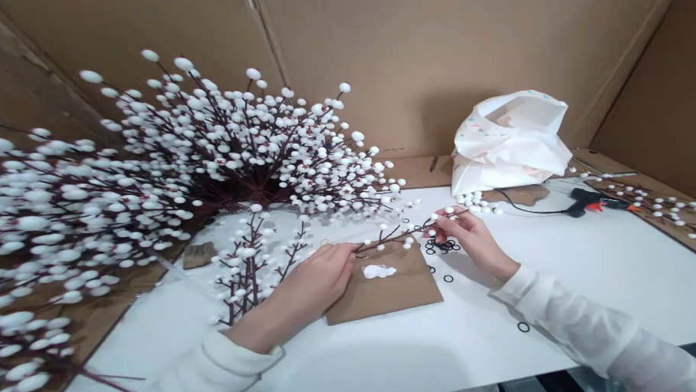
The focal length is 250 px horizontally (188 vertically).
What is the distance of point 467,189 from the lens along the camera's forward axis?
0.469 meters

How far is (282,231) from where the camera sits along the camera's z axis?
1.547ft

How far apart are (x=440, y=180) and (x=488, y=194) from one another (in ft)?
0.383

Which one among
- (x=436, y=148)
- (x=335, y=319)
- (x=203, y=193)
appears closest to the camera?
(x=335, y=319)

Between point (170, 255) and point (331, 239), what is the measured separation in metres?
0.230

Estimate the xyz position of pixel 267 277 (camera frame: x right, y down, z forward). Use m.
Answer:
(-0.107, 0.151, 0.379)

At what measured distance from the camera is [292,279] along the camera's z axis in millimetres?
293

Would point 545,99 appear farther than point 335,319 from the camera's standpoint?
Yes

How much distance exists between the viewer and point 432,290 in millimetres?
308

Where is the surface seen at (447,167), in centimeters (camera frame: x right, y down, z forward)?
(25.0, -9.6, 58.5)

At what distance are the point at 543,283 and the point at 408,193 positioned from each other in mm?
320

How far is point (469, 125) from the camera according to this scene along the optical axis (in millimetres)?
410

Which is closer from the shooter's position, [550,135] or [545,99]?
[545,99]

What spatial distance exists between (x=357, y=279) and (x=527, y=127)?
1.543 feet

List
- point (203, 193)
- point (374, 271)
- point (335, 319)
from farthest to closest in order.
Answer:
point (203, 193)
point (374, 271)
point (335, 319)

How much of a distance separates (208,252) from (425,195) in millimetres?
387

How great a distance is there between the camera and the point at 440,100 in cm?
54.7

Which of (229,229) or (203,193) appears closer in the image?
(229,229)

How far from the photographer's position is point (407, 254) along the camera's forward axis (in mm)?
365

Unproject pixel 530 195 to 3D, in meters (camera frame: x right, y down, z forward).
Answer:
(0.383, -0.003, 0.450)

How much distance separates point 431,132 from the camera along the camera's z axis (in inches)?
23.41

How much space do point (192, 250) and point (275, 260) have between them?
0.441ft

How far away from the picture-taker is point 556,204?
1.354 ft
